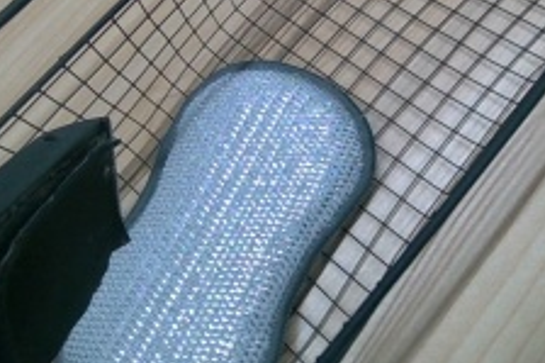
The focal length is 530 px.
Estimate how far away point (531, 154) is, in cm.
22.7
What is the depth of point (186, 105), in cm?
25.4
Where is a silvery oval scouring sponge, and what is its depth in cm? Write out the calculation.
Position in the image: (232, 230)
Endpoints: (138, 211), (295, 289)
Apparent span = √((295 - 138)² + (289 - 211)²) = 175 px
Physical span ≈ 7.8 cm
Distance from the camera = focal length · physical span / apparent span = 530 · 7.8 / 175 = 23.6 cm
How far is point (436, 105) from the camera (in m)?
0.246
